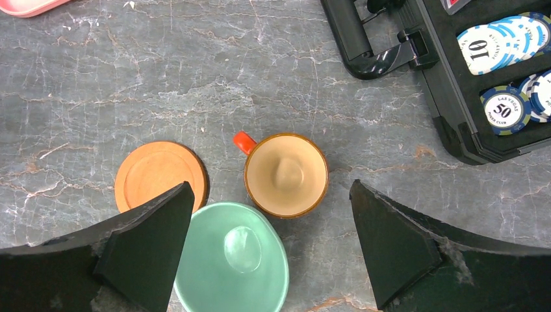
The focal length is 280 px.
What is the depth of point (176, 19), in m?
0.291
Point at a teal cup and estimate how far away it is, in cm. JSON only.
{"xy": [232, 274], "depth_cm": 25.6}
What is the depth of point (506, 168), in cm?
25.6
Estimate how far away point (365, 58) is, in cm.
25.0
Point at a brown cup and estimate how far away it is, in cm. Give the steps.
Location: (286, 164)
Endpoints: (275, 135), (297, 216)
Size in pixels = sqrt((297 - 275)^2 + (216 - 135)^2) = 84 px
Actual size: about 6.4 cm
Depth = focal length * actual size / size in pixels = 280 * 6.4 / 84 = 21.3 cm
